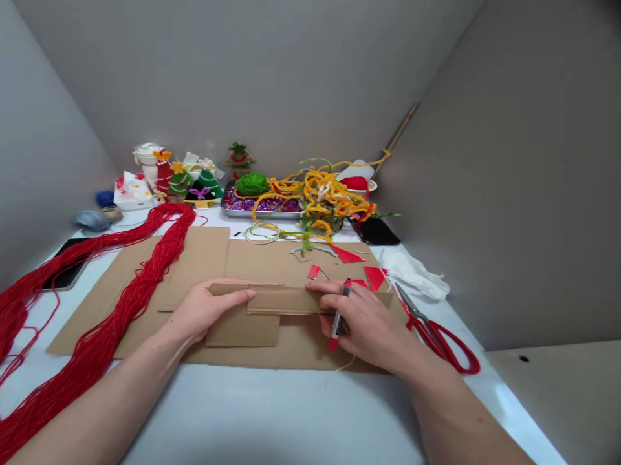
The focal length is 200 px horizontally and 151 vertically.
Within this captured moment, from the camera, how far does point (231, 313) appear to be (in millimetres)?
256

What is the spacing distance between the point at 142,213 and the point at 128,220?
1.75 inches

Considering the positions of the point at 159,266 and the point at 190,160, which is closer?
the point at 159,266

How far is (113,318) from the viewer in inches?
8.48

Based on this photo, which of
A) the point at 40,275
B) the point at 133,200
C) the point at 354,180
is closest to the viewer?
the point at 40,275

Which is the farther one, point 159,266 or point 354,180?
point 354,180

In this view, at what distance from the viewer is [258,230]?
1.543 ft

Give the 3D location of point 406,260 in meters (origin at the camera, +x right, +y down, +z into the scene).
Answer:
(0.186, 0.078, 0.502)

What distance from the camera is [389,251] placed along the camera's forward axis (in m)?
0.514

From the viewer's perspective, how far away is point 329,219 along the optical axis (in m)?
0.501

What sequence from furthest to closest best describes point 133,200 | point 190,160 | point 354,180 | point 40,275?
point 354,180 > point 190,160 > point 133,200 > point 40,275

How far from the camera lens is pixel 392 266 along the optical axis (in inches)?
18.61

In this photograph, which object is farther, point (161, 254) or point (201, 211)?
point (201, 211)

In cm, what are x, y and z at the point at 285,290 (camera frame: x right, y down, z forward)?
(-3.5, 10.7, 28.2)

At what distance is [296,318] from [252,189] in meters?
0.409

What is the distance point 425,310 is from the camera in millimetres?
414

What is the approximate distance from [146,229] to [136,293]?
194 mm

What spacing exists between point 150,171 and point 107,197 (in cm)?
14.3

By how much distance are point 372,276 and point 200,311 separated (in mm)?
324

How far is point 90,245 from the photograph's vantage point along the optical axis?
0.951 feet

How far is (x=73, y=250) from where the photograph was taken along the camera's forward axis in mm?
270

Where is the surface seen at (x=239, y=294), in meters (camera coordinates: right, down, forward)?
(-0.088, 0.105, 0.240)

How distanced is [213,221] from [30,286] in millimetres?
369
